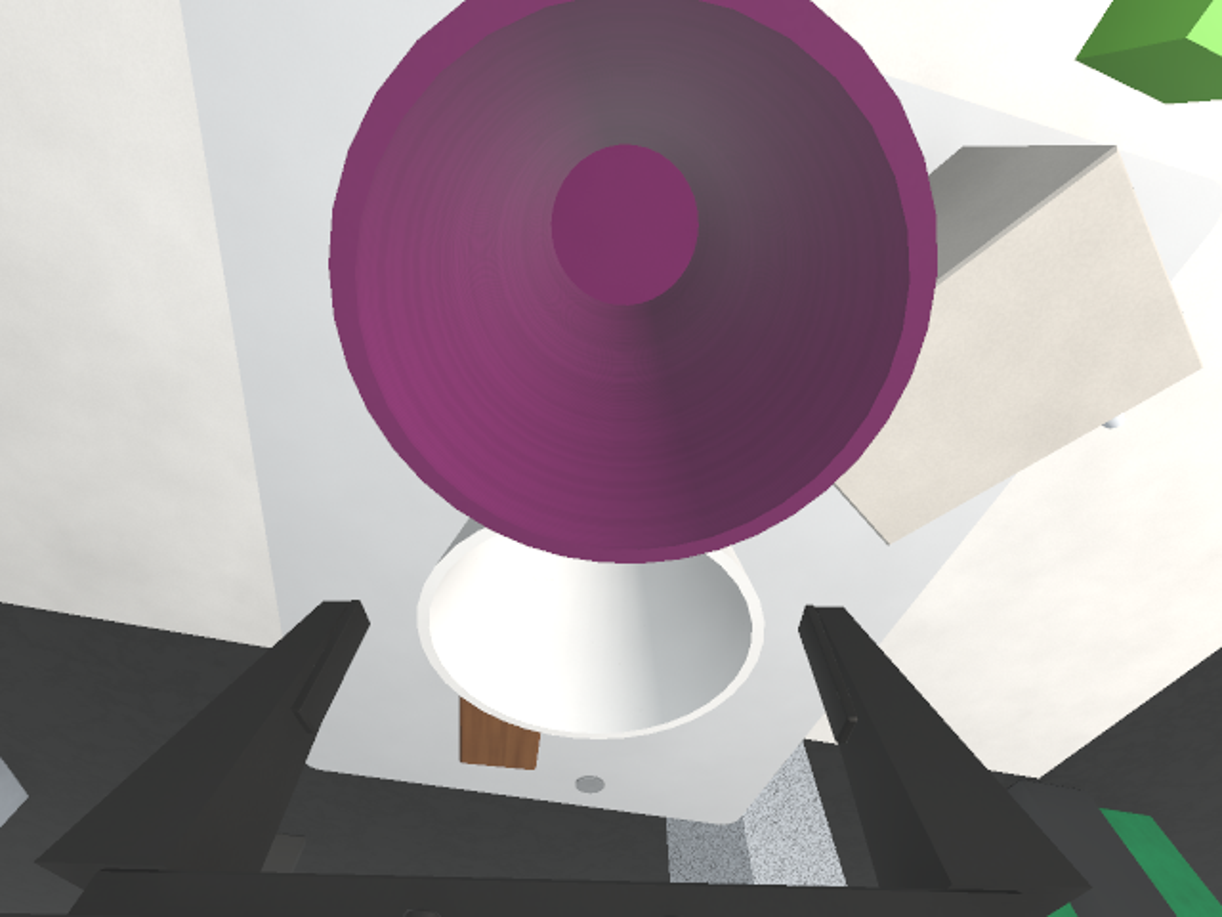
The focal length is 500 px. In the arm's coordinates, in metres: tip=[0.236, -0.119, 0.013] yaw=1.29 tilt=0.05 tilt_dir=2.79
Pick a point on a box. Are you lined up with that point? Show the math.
Box: at (1022, 329)
Spot straight below the gripper: (595, 450)
Error right in the picture ~ 0.103 m
Error up in the picture ~ 0.063 m
Picture right, in the arm's axes = (cos(yaw), sin(yaw)) = (cos(1.29), sin(1.29)) = (0.277, 0.961)
Picture up, in the arm's axes = (-sin(yaw), cos(yaw)) = (-0.961, 0.277)
Move = error right * picture right + error up * picture up = 0.103 * (0.277, 0.961) + 0.063 * (-0.961, 0.277) = (-0.032, 0.116) m
New position = tip + move = (0.236, -0.119) + (-0.032, 0.116) = (0.204, -0.003) m
Distance to move = sqrt((-0.032)**2 + 0.116**2) = 0.120 m
Lined up (within 0.02 m)? 0.120 >= 0.02, so no
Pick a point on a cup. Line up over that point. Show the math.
Cup: at (589, 635)
Spot straight below the gripper: (595, 450)
Error right in the picture ~ -0.001 m
Error up in the picture ~ -0.044 m
Picture right, in the arm's axes = (cos(yaw), sin(yaw)) = (cos(1.29), sin(1.29)) = (0.277, 0.961)
Picture up, in the arm's axes = (-sin(yaw), cos(yaw)) = (-0.961, 0.277)
Move = error right * picture right + error up * picture up = -0.001 * (0.277, 0.961) + (-0.044) * (-0.961, 0.277) = (0.042, -0.013) m
New position = tip + move = (0.236, -0.119) + (0.042, -0.013) = (0.278, -0.132) m
Distance to move = sqrt(0.042**2 + (-0.013)**2) = 0.044 m
Lined up before moving (within 0.02 m)? 0.044 >= 0.02, so no
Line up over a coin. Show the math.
Coin: at (589, 784)
Spot straight below the gripper: (595, 450)
Error right in the picture ~ -0.010 m
Error up in the picture ~ -0.258 m
Picture right, in the arm's axes = (cos(yaw), sin(yaw)) = (cos(1.29), sin(1.29)) = (0.277, 0.961)
Picture up, in the arm's axes = (-sin(yaw), cos(yaw)) = (-0.961, 0.277)
Move = error right * picture right + error up * picture up = -0.010 * (0.277, 0.961) + (-0.258) * (-0.961, 0.277) = (0.245, -0.081) m
New position = tip + move = (0.236, -0.119) + (0.245, -0.081) = (0.481, -0.200) m
Distance to move = sqrt(0.245**2 + (-0.081)**2) = 0.258 m
Lined up before moving (within 0.02 m)? 0.258 >= 0.02, so no
